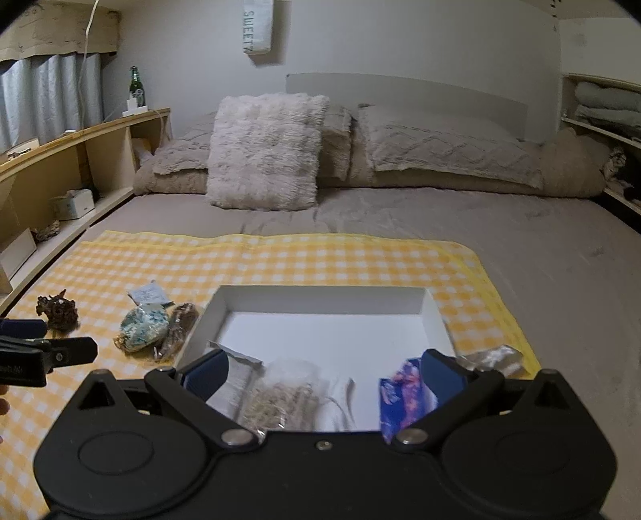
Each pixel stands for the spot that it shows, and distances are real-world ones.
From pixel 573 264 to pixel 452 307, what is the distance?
0.428m

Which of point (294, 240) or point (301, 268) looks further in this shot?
point (294, 240)

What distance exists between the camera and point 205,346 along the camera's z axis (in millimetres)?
375

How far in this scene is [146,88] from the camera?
101.8 cm

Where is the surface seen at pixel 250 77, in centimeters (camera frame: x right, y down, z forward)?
(-33.8, -87.4, 105.2)

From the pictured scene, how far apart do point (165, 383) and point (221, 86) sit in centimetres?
139.5

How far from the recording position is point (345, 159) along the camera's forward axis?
93.0 centimetres

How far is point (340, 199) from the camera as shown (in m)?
0.886

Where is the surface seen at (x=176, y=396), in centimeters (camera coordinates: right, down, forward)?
(-4.1, 3.2, 6.8)

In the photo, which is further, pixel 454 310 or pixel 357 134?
pixel 357 134

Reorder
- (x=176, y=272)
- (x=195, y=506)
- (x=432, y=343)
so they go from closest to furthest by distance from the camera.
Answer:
(x=195, y=506) → (x=432, y=343) → (x=176, y=272)

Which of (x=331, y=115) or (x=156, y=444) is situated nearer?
(x=156, y=444)

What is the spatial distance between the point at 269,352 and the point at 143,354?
0.199 metres

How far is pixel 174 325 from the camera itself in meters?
0.406

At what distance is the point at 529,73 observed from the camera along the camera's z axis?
0.953m

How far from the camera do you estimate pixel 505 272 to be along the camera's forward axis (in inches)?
21.51

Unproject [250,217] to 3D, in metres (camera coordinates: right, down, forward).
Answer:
(-0.210, -0.166, 0.783)

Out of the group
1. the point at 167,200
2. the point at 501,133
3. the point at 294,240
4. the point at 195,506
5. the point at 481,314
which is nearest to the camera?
the point at 195,506

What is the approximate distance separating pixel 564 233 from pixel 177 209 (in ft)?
4.008

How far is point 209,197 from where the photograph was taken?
86.1 cm

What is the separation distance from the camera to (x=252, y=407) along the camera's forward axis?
294 millimetres

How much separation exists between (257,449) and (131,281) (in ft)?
2.028

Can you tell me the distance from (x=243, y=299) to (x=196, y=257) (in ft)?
0.780
